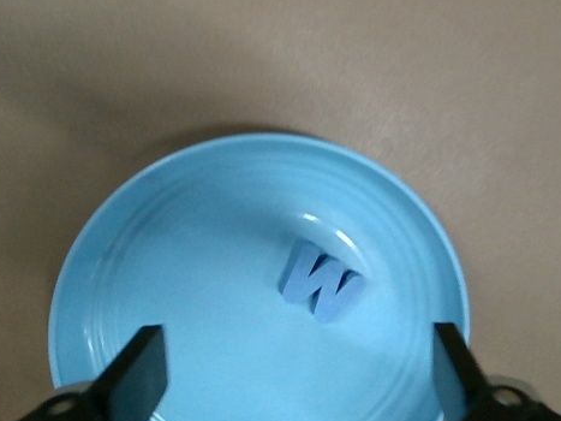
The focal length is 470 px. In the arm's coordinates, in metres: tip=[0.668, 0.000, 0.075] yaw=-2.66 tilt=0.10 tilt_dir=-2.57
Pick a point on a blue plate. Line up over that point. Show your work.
Blue plate: at (190, 249)
Spot straight below the gripper: (293, 266)
Error right in the image ~ -0.051 m
Error up in the image ~ 0.011 m
Image right, in the arm's axes = (cos(yaw), sin(yaw)) = (cos(-2.66), sin(-2.66)) = (-0.886, -0.463)
Image up, in the arm's axes = (-sin(yaw), cos(yaw)) = (0.463, -0.886)
Move = error right * image right + error up * image up = -0.051 * (-0.886, -0.463) + 0.011 * (0.463, -0.886) = (0.050, 0.014) m
Goal = tip + move = (0.668, 0.000) + (0.050, 0.014) = (0.718, 0.014) m
Distance to move = sqrt(0.050**2 + 0.014**2) = 0.052 m
Lined up to begin with (within 0.02 m)? 0.052 >= 0.02, so no
